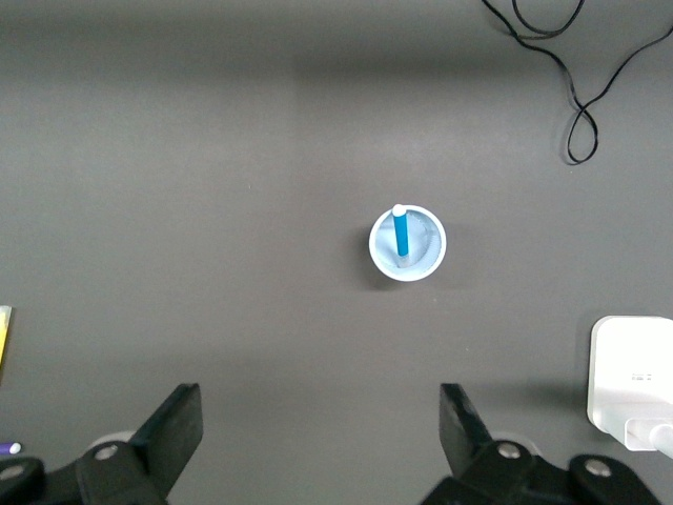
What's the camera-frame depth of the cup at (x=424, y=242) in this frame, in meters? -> 0.557
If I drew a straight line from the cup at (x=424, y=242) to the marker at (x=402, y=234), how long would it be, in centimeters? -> 4.8
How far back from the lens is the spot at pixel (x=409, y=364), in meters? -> 0.592
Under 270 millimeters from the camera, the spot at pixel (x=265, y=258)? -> no
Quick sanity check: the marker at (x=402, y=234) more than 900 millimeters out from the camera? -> no
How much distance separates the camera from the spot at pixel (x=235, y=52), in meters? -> 0.569
